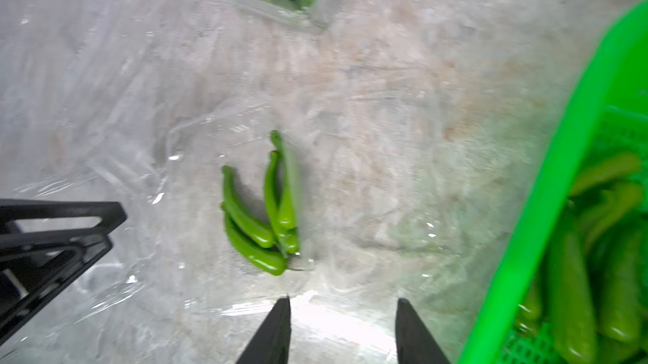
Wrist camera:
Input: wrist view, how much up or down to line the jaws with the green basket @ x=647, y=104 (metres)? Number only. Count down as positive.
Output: -0.040
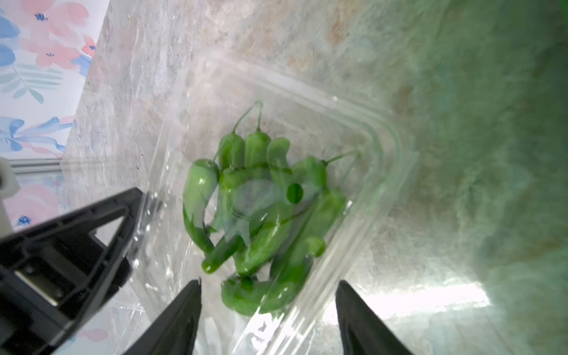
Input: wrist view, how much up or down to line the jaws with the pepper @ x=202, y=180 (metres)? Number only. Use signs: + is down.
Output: -0.025
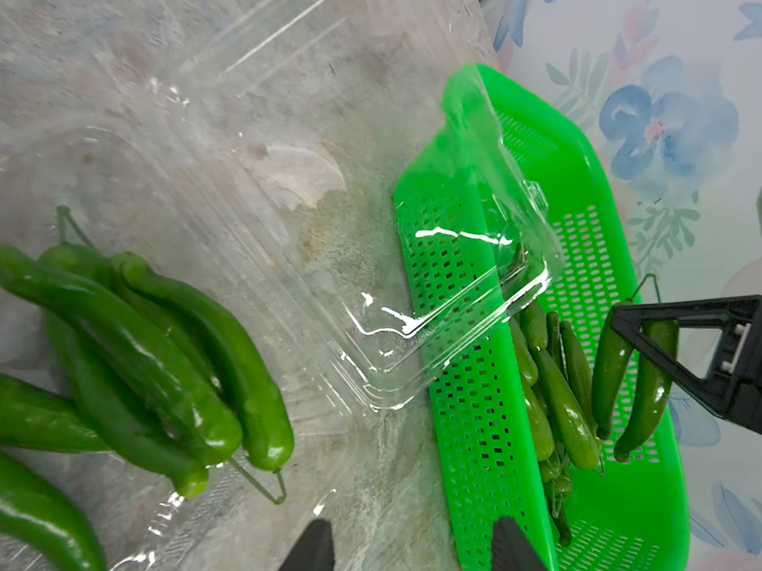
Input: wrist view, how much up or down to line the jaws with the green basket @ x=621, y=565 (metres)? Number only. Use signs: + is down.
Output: +0.249
